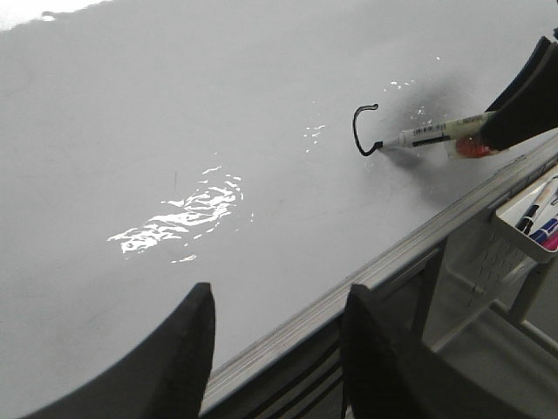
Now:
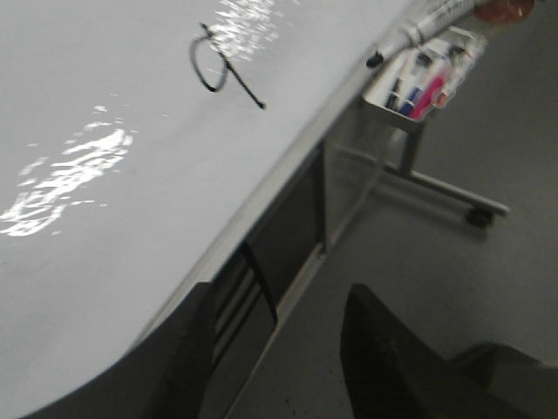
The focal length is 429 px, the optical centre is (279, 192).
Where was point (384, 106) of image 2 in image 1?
[516, 227]
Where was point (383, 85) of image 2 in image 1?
[518, 206]
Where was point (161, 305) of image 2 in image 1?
[268, 331]
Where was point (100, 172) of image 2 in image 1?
[257, 194]
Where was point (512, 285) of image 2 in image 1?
out of view
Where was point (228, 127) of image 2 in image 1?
[370, 190]
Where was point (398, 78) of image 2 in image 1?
[535, 205]
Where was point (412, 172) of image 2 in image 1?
[524, 321]
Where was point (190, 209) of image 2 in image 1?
[317, 251]
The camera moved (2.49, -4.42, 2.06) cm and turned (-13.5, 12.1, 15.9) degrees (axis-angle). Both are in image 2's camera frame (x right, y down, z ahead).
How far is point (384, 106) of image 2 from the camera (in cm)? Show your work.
Match in image 1: (516, 227)
Lens distortion: small
Corrected for the turn = (516, 227) rotated by (13.5, -12.1, -15.9) degrees = (400, 77)
Shift in y = 77 - 106 = -29 px
Pixels from centre = 77 - 192 = -115 px
Depth = (focal length * move down - pixels from centre * move ahead) / shift = (429 * (-4.42) - (-115) * 2.06) / (-29) = (-1896.18 - (-236.9)) / (-29) = -1659.28 / (-29) = 57.2 cm
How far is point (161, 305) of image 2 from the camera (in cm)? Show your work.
Match in image 1: (268, 331)
Lens distortion: small
Corrected for the turn = (268, 331) rotated by (13.5, -12.1, -15.9) degrees = (203, 238)
Shift in y = 238 - 305 = -67 px
Pixels from centre = 238 - 192 = 46 px
Depth = (focal length * move down - pixels from centre * move ahead) / shift = (429 * (-4.42) - 46 * 2.06) / (-67) = (-1896.18 - 94.76) / (-67) = -1990.94 / (-67) = 29.7 cm
